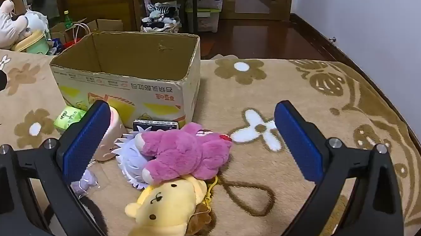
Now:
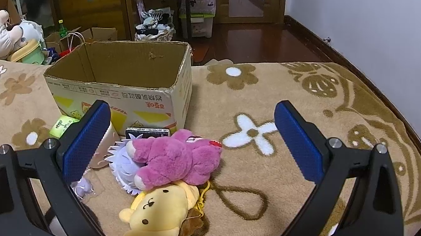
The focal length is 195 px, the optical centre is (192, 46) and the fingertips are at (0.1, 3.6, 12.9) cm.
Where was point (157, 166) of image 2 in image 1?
[167, 159]
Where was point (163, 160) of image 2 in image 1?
[173, 154]
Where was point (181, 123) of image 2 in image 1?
[189, 117]
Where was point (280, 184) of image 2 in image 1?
[288, 181]
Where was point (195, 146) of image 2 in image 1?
[205, 139]
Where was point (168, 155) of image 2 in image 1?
[178, 149]
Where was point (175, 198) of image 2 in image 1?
[184, 193]
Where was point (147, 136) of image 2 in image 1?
[156, 128]
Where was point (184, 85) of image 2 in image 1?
[194, 78]
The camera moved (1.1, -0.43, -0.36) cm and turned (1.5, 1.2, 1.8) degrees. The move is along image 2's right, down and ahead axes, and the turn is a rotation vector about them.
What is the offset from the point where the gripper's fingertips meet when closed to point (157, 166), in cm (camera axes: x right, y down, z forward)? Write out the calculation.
Match in image 1: (167, 159)
Lens distortion: too large to triangulate
Depth by eye ≈ 17.7 cm
Right of the camera ≈ -3.7 cm
Down from the camera ≈ 12.9 cm
Offset = (right, down, depth) − fingertips = (-3.7, 12.9, 17.7) − (0.1, 3.6, 12.9) = (-3.8, 9.3, 4.8) cm
Between the fingers? no
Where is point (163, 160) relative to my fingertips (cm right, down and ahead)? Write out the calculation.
Match in image 1: (173, 154)
Lens distortion: too large to triangulate
Depth by eye ≈ 17.8 cm
Right of the camera ≈ -3.1 cm
Down from the camera ≈ 12.1 cm
Offset = (right, down, depth) − fingertips = (-3.1, 12.1, 17.8) − (0.1, 3.6, 12.9) = (-3.2, 8.5, 4.9) cm
Between the fingers? no
